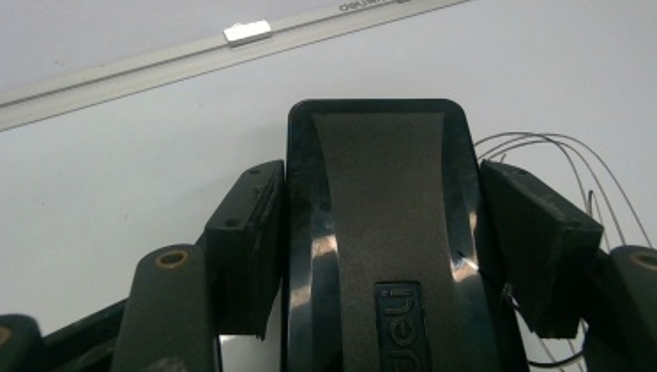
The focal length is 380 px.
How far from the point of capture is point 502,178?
0.08 metres

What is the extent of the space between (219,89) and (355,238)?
9.1cm

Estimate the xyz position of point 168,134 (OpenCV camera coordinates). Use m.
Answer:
(-0.055, -0.018, 0.134)

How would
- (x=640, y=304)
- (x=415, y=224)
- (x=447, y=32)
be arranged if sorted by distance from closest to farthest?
(x=640, y=304) → (x=415, y=224) → (x=447, y=32)

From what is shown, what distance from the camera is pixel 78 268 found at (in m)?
0.11

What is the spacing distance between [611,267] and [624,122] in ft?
0.37

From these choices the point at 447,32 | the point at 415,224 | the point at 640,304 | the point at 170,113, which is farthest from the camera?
the point at 447,32

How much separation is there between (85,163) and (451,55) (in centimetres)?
14.3

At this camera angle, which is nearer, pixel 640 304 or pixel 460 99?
pixel 640 304

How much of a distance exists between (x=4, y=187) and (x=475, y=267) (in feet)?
0.46

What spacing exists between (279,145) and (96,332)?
8.2 centimetres

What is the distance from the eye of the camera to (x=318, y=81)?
14.8 centimetres

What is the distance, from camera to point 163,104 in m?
0.14

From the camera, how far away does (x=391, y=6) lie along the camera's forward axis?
0.567 feet

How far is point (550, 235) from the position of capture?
0.07 meters

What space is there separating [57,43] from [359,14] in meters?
0.13

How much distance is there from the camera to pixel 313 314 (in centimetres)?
7.5

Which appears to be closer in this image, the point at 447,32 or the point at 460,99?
the point at 460,99

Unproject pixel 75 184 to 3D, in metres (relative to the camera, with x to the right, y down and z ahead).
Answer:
(-0.080, -0.001, 0.123)

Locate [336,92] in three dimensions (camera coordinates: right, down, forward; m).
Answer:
(0.003, -0.036, 0.146)

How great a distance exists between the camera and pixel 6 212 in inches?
4.66

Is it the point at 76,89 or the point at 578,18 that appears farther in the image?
the point at 578,18

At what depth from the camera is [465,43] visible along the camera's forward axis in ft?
0.54
